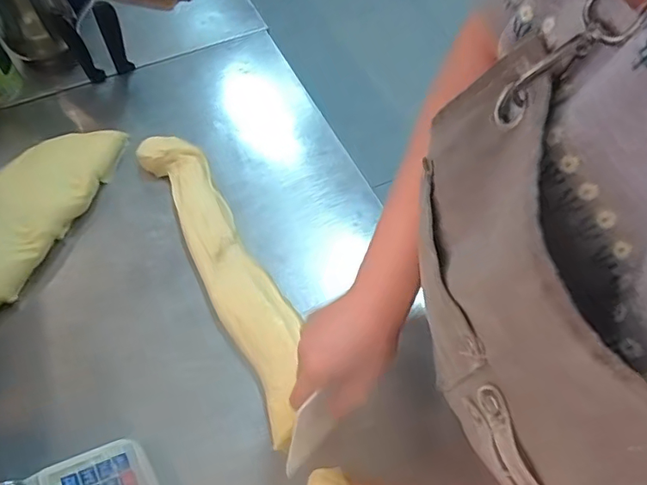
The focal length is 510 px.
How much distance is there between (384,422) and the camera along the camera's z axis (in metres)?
0.582

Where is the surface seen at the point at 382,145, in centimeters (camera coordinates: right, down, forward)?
(23.5, -39.0, 207.0)

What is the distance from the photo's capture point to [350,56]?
2.027m

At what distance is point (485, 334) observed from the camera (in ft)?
0.828

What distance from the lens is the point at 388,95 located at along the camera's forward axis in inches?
82.41

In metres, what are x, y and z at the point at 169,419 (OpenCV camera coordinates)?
(-0.170, 0.194, 0.551)

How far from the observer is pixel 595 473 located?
0.702 ft

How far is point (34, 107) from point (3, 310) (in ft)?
1.122

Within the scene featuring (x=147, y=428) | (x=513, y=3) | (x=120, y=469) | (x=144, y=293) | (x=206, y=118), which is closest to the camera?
(x=513, y=3)

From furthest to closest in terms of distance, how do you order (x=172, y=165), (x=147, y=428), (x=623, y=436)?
(x=172, y=165)
(x=147, y=428)
(x=623, y=436)

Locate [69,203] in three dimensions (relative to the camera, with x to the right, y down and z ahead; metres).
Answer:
(-0.330, -0.051, 0.645)

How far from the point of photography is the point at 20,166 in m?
0.632

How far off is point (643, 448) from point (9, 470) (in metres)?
0.569

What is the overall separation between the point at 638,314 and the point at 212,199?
0.545 m

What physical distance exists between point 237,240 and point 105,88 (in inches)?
13.76

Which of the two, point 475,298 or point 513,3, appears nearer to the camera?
point 475,298

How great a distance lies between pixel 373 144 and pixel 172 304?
1.573 metres

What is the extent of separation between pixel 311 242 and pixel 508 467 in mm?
441

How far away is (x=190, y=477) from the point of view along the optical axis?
1.704 ft

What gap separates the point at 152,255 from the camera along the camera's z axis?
645 millimetres

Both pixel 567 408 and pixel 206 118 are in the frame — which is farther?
pixel 206 118

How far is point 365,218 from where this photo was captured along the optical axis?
68.7cm

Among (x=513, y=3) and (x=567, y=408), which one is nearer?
(x=567, y=408)
